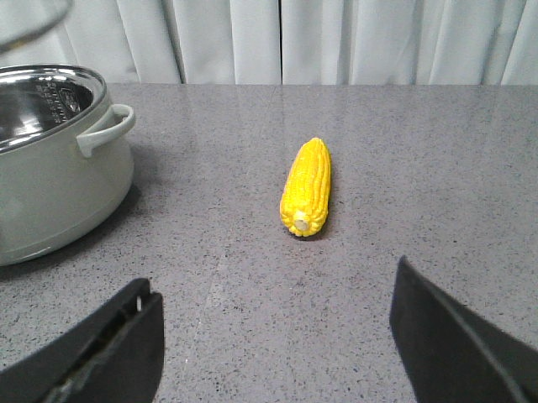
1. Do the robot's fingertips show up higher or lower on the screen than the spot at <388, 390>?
In the image, the robot's fingertips appear higher than the spot at <388, 390>.
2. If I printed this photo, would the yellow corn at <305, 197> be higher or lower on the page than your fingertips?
The yellow corn at <305, 197> is higher in the photo.
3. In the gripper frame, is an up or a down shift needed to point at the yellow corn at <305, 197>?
You'd move down.
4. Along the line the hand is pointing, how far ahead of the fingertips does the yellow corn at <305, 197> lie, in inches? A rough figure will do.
It's 12 in.
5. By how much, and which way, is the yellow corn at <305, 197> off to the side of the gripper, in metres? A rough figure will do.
It's 0.03 m right.
